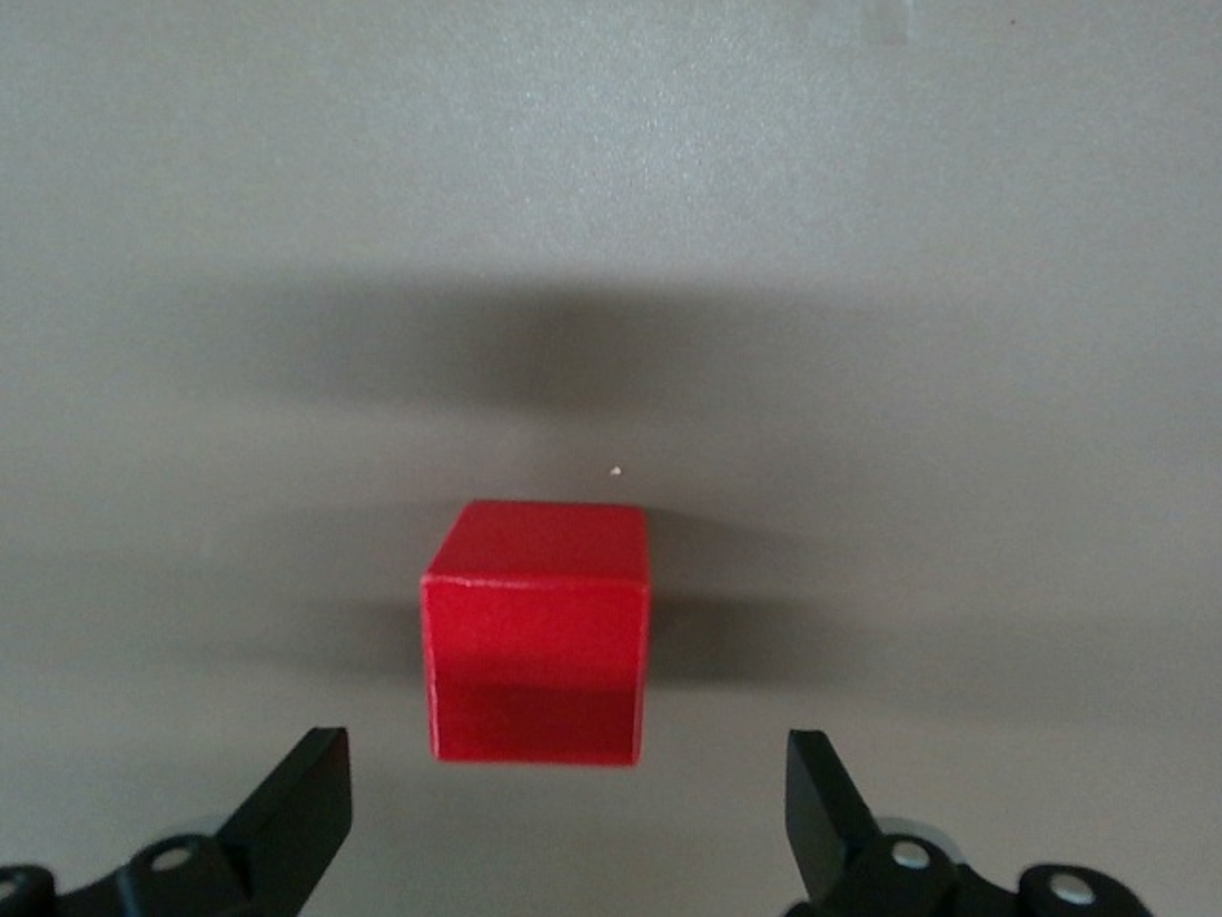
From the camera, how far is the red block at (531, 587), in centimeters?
About 15.8 centimeters.
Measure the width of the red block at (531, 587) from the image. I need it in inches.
About 1.9 inches.
